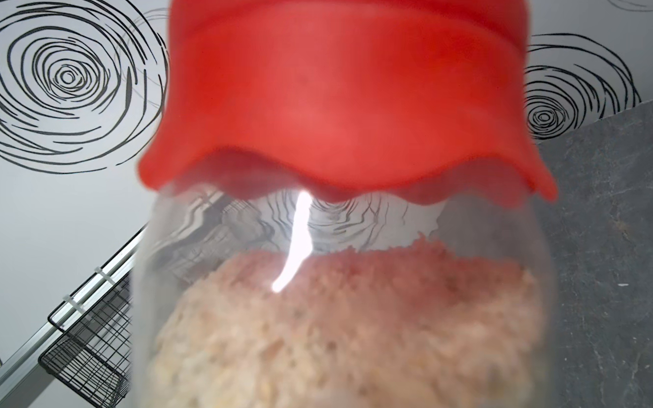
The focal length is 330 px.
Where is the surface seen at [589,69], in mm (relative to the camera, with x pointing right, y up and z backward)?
(472, 225, -588)

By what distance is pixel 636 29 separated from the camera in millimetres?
515

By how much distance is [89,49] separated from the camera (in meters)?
0.546

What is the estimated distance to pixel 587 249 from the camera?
0.419 metres

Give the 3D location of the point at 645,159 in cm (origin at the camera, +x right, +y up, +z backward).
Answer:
(43.6, 5.7, -44.7)

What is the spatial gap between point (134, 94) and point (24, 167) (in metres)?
0.187

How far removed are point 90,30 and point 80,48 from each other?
0.035 metres

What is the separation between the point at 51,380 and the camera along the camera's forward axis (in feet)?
1.506

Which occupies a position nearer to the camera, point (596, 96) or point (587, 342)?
point (587, 342)

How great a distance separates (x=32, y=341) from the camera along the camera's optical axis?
0.431m

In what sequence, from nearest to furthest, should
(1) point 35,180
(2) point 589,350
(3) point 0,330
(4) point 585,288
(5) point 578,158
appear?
(2) point 589,350, (4) point 585,288, (3) point 0,330, (1) point 35,180, (5) point 578,158

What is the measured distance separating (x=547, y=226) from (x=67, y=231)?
0.710 meters

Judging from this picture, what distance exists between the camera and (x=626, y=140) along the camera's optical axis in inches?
19.63

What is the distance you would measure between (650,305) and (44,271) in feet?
2.376

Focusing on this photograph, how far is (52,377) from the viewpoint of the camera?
18.09 inches

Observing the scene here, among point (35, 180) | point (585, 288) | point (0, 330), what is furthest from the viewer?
point (35, 180)

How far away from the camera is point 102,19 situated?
562mm

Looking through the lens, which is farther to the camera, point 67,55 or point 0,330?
point 67,55

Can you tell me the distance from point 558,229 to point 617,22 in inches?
13.09

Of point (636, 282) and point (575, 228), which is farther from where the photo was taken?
point (575, 228)

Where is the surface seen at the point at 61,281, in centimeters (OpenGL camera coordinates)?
(-37.2, -10.3, -46.7)

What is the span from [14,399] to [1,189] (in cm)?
26.3

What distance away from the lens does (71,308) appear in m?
0.449
